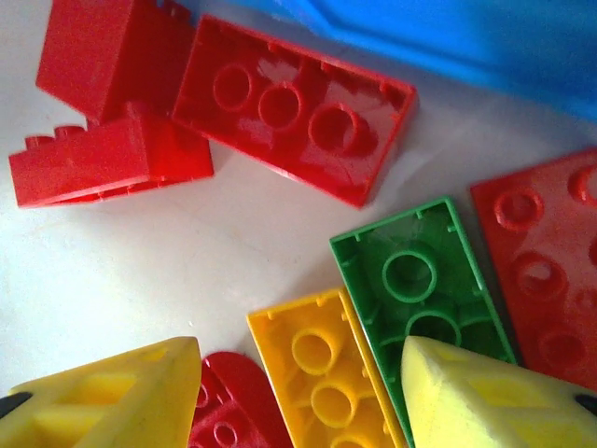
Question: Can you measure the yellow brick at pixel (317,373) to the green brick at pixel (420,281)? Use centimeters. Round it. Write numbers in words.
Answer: four centimetres

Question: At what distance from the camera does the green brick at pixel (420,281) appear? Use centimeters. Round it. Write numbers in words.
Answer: nine centimetres

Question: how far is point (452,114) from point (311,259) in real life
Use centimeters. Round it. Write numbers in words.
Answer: six centimetres

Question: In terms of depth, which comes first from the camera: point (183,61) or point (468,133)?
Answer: point (468,133)

